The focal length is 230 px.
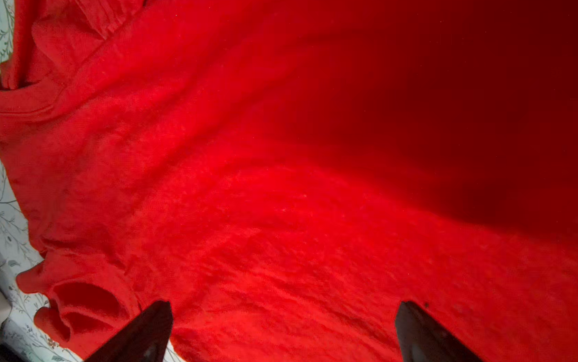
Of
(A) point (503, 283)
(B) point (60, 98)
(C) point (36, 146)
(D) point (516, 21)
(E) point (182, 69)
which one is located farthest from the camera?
(C) point (36, 146)

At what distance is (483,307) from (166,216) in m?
0.224

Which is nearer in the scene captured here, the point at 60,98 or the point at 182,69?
the point at 182,69

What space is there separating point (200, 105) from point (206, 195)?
6.1 centimetres

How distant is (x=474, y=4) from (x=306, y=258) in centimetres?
15.6

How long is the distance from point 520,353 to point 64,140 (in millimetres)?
369

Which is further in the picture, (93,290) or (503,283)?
(93,290)

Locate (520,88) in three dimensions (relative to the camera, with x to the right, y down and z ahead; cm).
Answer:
(10.8, -4.0, 11.0)

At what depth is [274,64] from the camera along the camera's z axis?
143mm

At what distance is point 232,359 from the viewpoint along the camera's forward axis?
0.654ft

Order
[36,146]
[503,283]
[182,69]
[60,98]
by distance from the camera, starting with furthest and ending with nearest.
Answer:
1. [36,146]
2. [60,98]
3. [182,69]
4. [503,283]

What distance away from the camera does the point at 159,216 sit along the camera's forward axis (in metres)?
0.195

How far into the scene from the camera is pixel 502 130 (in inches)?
4.54

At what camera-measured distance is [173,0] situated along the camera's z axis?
15.2cm

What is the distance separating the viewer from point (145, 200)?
196mm

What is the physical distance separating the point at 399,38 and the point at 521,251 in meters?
0.121

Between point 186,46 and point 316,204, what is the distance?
13.3 centimetres

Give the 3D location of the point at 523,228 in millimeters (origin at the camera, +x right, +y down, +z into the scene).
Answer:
(119, 23, 120)

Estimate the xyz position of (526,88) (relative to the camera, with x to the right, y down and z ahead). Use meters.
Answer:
(0.110, -0.040, 0.110)

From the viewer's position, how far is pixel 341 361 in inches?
6.53

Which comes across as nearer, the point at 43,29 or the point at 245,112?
the point at 245,112

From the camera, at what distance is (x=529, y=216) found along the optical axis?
4.68 inches

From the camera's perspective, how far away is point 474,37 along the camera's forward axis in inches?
4.41
